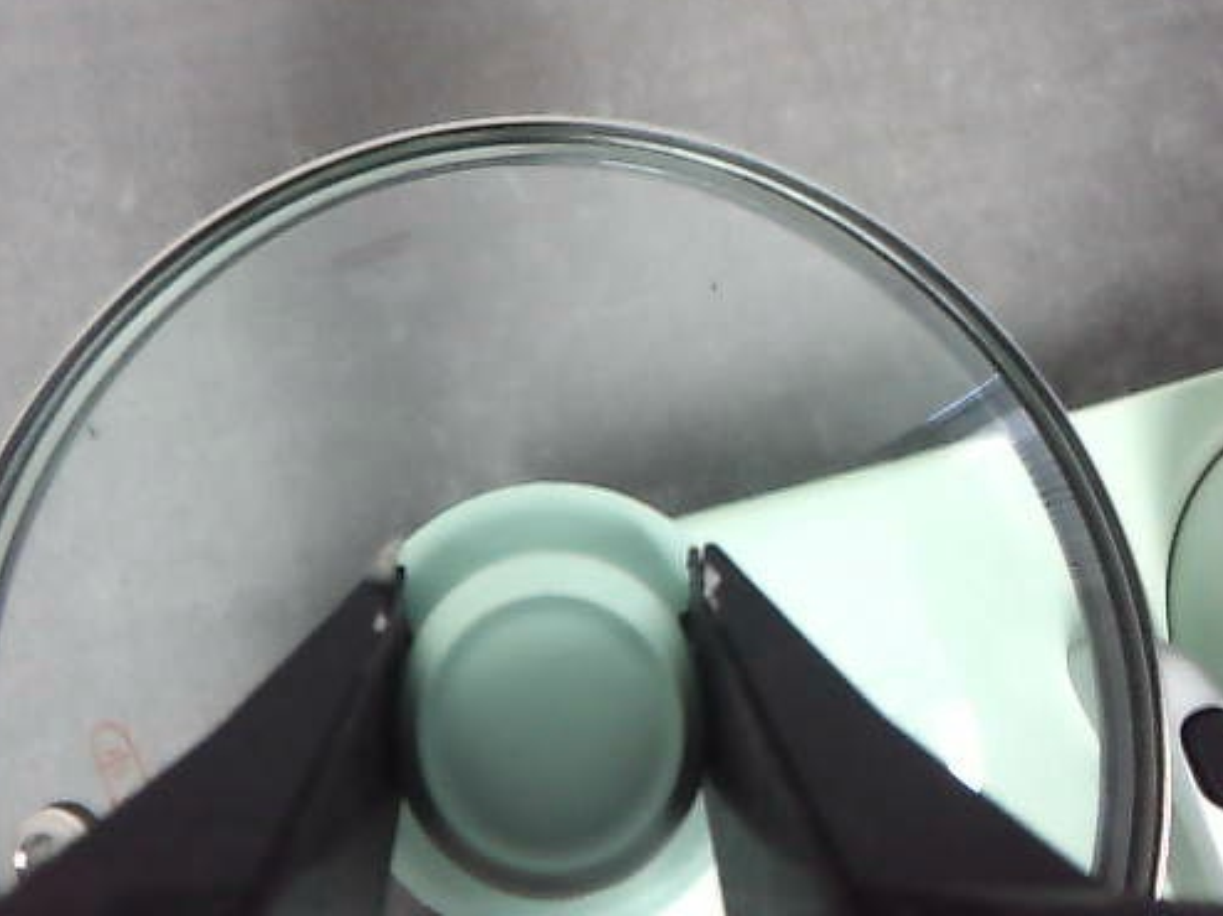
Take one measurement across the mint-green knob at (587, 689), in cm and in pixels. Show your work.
Real size: about 2.6 cm
Edges: (399, 698), (693, 684)
Size in pixels = sqrt((693 - 399)^2 + (698 - 684)^2) = 294 px
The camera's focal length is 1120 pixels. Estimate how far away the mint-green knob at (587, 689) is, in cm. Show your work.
Distance = focal length * real size / size in pixels = 1120 * 2.6 / 294 = 9.9 cm
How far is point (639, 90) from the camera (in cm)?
44.4
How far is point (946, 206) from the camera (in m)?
0.437
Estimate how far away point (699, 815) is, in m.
0.103
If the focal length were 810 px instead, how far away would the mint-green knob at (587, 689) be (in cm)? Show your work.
Distance = focal length * real size / size in pixels = 810 * 2.6 / 294 = 7.2 cm
